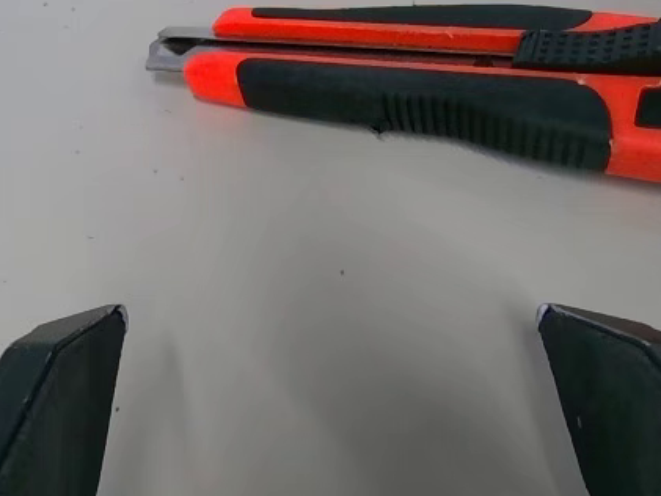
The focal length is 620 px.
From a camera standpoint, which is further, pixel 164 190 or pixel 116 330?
pixel 164 190

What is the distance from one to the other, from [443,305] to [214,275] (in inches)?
1.80

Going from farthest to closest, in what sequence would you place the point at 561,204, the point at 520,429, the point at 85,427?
1. the point at 561,204
2. the point at 520,429
3. the point at 85,427

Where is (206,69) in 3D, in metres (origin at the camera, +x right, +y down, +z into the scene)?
(-0.030, -0.043, 0.152)

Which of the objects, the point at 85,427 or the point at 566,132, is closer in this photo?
the point at 85,427

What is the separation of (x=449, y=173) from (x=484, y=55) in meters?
0.028

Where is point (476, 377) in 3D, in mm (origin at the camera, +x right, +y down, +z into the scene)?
(25, 22, 107)

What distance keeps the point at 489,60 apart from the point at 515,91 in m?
0.017

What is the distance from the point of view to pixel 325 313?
0.118m

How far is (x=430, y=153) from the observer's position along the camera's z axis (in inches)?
5.41

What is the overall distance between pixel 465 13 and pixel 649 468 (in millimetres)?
105

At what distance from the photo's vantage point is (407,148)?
0.139 m

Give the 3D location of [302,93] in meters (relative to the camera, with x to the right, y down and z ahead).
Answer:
(-0.007, -0.035, 0.143)

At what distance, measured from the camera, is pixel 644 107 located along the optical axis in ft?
0.397

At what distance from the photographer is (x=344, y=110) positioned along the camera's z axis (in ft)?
0.462

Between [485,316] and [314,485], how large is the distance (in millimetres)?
43

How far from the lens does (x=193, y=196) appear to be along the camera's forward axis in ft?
0.456

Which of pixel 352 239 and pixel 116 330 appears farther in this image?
pixel 352 239

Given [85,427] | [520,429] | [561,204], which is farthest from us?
[561,204]

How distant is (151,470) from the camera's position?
0.104 m

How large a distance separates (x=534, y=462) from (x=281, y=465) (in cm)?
4.1

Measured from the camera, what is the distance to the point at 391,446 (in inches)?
4.02

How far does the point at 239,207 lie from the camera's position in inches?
5.34
